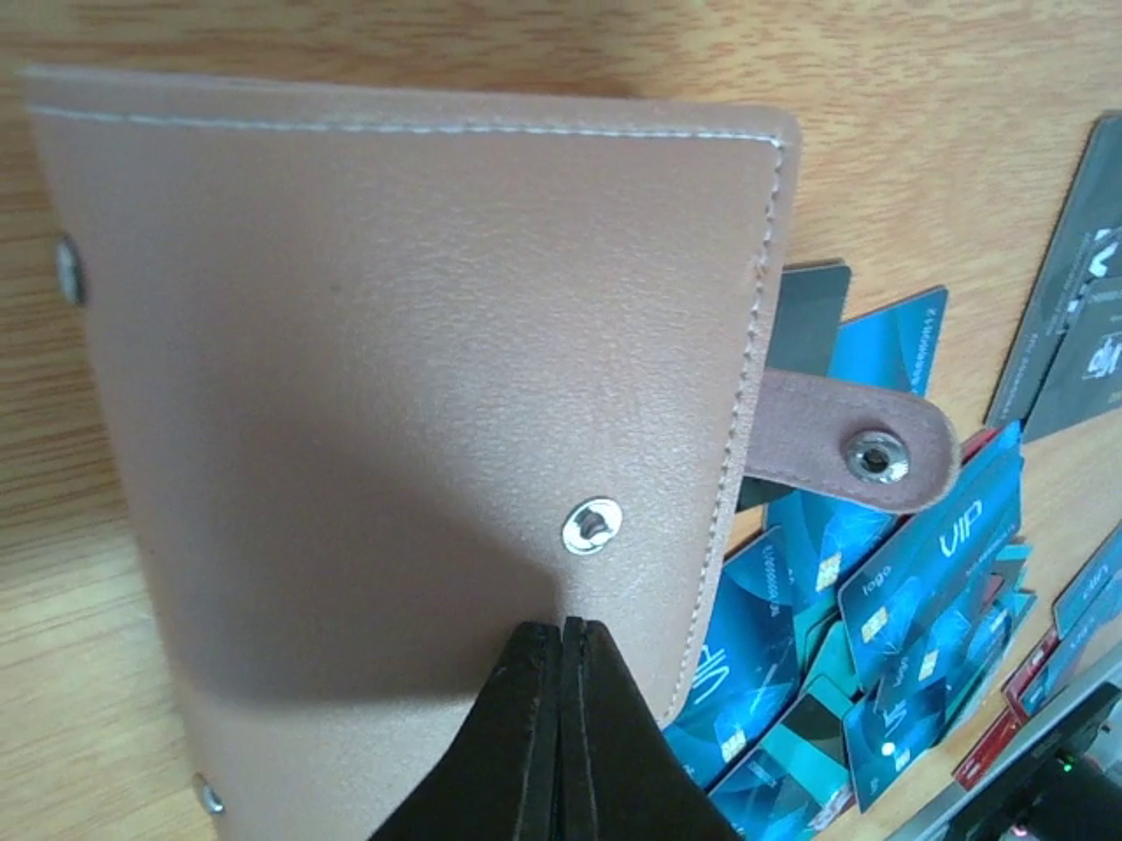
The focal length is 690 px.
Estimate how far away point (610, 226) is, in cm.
7.3
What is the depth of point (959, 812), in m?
0.41
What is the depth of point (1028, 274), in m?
0.18
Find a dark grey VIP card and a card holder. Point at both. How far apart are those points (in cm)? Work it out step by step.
Dark grey VIP card: pixel (1084, 253), depth ≈ 18.5 cm
Card holder: pixel (426, 346), depth ≈ 7.0 cm
Gap in the image plane ≈ 16.1 cm
Depth gap = 18.5 - 7.0 = 11.5 cm
Straight-line distance = √(gap in the image plane² + depth gap²) = √(16.1² + 11.5²) = 19.8 cm
